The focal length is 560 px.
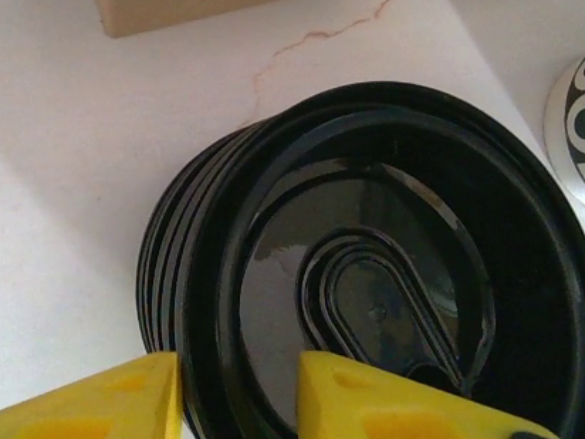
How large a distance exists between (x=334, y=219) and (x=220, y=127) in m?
0.061

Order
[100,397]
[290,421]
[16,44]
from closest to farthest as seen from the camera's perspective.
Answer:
[100,397]
[290,421]
[16,44]

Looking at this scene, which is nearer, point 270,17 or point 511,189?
point 511,189

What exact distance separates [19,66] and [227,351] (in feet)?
0.380

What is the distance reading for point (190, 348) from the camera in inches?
3.69

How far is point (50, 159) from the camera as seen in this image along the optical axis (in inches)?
6.26

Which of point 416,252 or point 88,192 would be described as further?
point 88,192

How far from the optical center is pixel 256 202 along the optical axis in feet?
0.325

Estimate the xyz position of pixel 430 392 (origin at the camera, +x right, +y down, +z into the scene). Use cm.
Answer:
(1.8, 2.3, 7.9)

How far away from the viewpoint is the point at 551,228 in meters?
0.124

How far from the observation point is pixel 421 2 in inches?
7.70

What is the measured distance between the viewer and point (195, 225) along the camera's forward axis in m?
0.097

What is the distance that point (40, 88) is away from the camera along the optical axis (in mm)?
158

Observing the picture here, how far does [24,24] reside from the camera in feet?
0.513

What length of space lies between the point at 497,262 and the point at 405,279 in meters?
0.021

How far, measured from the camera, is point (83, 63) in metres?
0.162

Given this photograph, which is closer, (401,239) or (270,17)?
(401,239)

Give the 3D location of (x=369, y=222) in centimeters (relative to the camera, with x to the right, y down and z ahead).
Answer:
(1.8, 0.0, 13.5)

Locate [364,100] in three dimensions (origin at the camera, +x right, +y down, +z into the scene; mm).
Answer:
(14, -24, 112)

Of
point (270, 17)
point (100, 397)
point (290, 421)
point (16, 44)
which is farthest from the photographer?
point (270, 17)

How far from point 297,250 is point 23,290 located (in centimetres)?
8.5

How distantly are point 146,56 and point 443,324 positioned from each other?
114 millimetres
